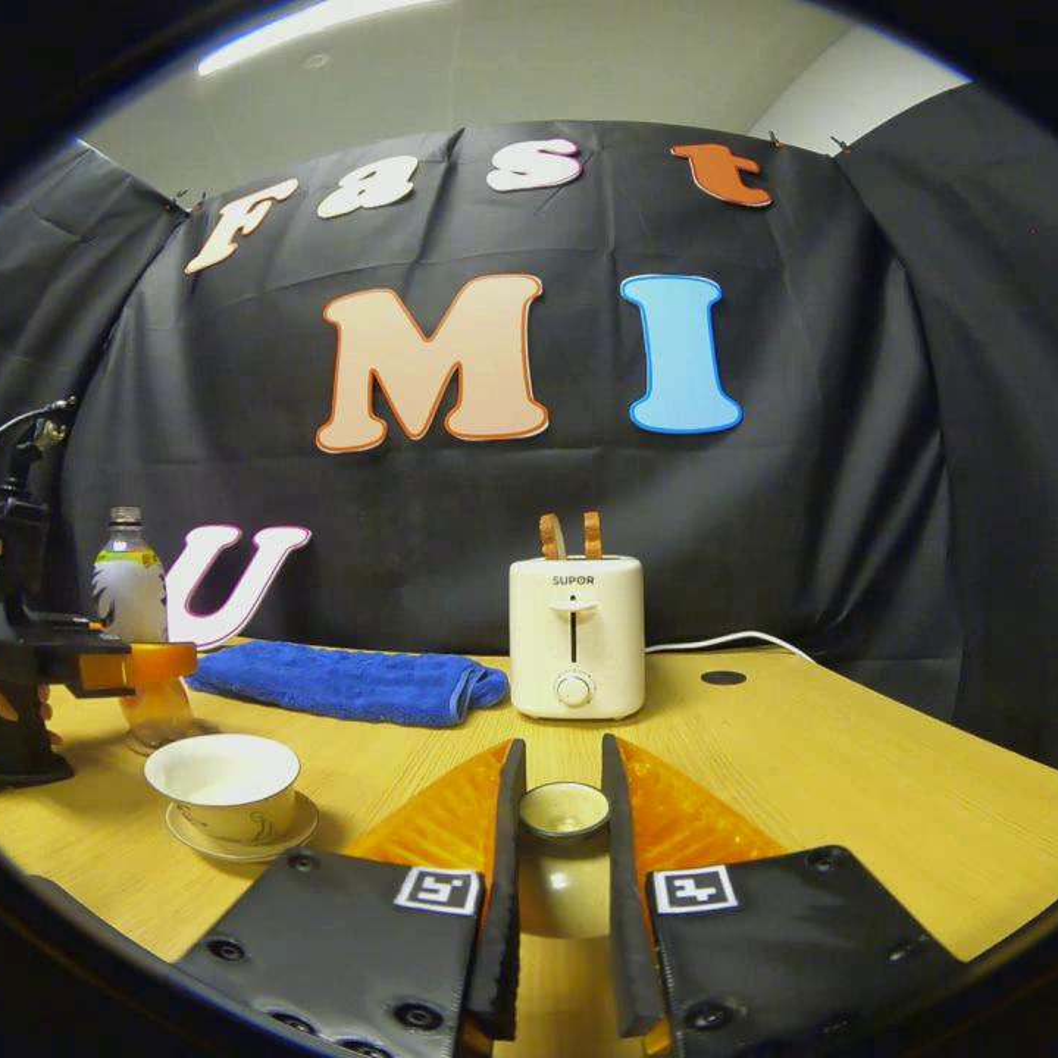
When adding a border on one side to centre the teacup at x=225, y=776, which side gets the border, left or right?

left

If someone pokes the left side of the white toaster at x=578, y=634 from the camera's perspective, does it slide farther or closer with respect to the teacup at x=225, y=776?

farther

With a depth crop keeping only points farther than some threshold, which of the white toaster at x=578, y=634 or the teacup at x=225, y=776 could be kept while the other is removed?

the white toaster

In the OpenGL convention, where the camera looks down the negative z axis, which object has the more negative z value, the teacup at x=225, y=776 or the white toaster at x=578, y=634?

the white toaster

